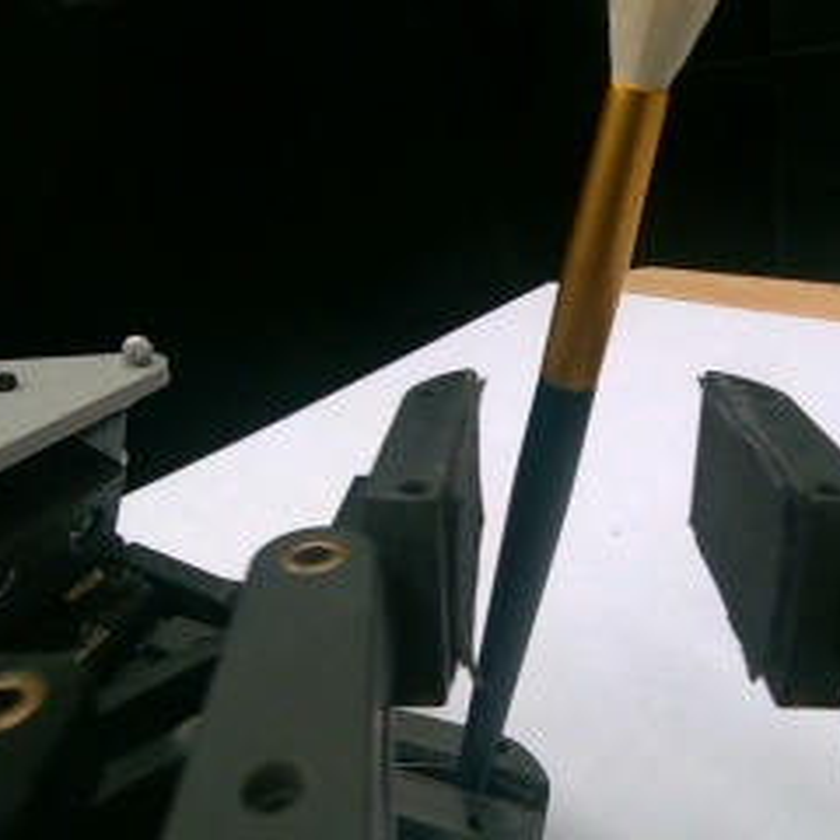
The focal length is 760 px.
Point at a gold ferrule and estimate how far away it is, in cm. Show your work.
Pixel: (617, 180)
Edges: (565, 387), (640, 88)
Apparent span = √((640 - 565)² + (387 - 88)²) = 308 px
True span ≈ 3.4 cm
Depth = focal length · true span / apparent span = 760 · 3.4 / 308 = 8.4 cm
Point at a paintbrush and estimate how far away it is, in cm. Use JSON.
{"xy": [638, 96], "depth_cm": 8.0}
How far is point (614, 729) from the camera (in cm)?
23.1
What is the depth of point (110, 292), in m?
0.955
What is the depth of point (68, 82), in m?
0.884
